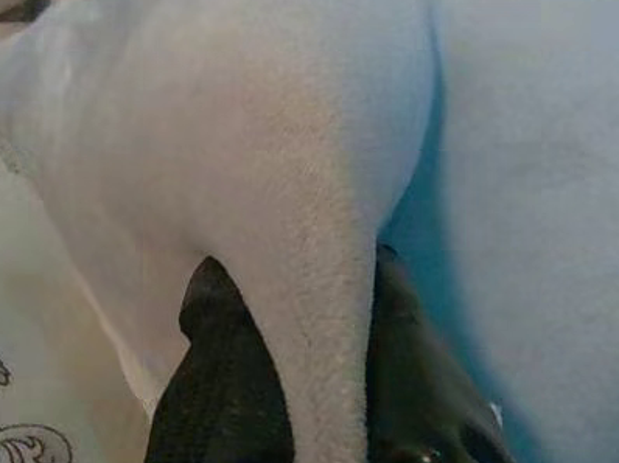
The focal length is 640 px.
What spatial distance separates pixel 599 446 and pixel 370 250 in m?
0.044

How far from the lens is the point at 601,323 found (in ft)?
0.315

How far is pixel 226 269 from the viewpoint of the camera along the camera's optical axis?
0.251ft

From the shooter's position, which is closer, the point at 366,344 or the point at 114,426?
the point at 366,344

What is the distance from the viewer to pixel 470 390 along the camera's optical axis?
65 millimetres

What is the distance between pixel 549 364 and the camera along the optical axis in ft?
0.312

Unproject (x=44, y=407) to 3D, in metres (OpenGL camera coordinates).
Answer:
(-0.107, -0.072, -0.247)

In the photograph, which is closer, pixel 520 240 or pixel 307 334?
pixel 307 334

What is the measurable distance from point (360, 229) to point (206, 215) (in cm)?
2.2

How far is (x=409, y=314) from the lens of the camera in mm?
68

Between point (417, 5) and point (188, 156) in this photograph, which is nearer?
point (188, 156)

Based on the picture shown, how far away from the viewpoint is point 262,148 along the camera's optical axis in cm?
7.8

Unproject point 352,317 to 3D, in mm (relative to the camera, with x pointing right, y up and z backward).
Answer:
(4, -9, -65)

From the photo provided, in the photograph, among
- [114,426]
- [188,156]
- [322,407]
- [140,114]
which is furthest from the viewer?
[114,426]

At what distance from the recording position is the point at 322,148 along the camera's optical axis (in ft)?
0.245

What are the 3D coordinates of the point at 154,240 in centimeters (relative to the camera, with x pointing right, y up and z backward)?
(-2.7, -0.2, -10.9)

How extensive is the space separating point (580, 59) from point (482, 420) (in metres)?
0.096

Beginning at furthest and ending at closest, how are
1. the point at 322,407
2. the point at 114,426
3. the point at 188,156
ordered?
the point at 114,426 > the point at 188,156 > the point at 322,407

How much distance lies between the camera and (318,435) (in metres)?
0.061

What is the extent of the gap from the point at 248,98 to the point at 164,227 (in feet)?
0.092

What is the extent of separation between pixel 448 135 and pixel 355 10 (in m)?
0.030

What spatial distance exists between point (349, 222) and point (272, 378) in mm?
19

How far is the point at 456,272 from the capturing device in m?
0.109
